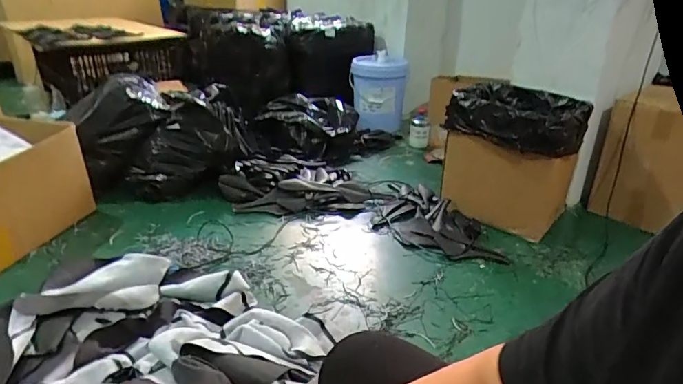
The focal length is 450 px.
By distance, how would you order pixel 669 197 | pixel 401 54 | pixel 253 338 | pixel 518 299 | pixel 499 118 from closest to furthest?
pixel 253 338 < pixel 518 299 < pixel 499 118 < pixel 669 197 < pixel 401 54

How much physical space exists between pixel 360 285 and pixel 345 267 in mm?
97

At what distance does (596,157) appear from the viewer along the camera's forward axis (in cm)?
161.9

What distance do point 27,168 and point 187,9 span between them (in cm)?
141.6

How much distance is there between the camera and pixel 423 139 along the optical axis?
2.281 meters

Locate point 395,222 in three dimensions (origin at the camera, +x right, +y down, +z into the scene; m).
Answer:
(0.193, 0.110, 1.609)

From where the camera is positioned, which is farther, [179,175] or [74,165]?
[179,175]

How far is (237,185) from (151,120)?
390 mm

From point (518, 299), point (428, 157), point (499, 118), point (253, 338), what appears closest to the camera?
point (253, 338)

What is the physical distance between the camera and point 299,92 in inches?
91.82

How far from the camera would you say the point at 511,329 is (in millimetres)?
1139

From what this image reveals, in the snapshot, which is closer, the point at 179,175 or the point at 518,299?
the point at 518,299

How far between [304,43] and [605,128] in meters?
1.719

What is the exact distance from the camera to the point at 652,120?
5.018 ft

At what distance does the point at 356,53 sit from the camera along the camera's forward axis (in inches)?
109.30

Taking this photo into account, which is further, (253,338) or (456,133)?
(456,133)

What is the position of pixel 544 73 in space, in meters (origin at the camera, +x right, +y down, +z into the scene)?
(0.729, -0.426, 1.613)

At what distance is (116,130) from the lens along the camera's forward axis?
5.205 ft

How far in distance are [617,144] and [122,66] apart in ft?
7.121

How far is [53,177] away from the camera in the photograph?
55.40 inches

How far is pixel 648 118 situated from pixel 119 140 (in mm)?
1845

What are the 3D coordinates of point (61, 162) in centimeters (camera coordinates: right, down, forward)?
(-87.8, -9.4, 141.2)

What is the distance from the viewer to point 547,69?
160.9 centimetres
